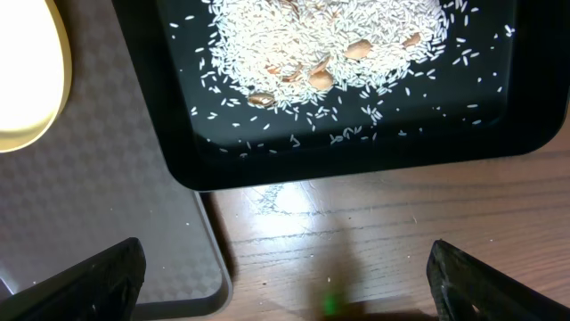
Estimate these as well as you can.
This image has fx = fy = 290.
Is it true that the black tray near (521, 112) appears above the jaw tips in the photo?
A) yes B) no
A
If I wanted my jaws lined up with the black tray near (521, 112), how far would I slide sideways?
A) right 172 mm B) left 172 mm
A
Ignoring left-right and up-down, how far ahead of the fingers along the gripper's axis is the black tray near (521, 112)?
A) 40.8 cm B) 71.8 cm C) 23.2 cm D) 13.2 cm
D
